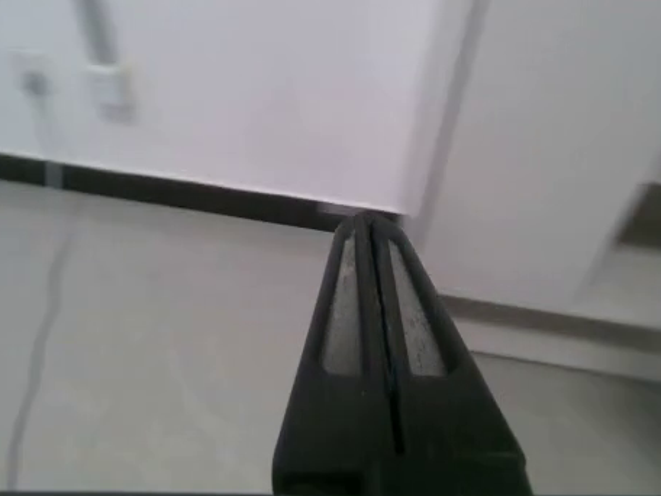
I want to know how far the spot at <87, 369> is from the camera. The depth is 61.9 centimetres.
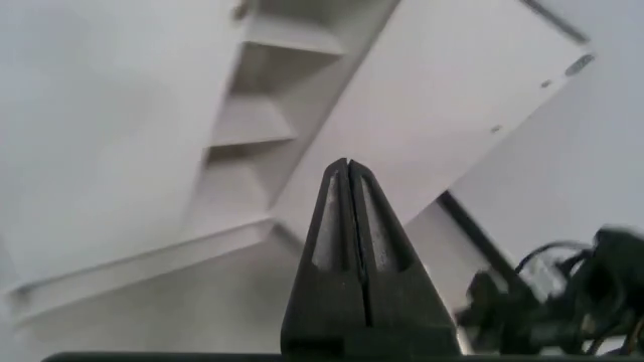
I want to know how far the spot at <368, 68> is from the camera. The depth is 37.6 centimetres.
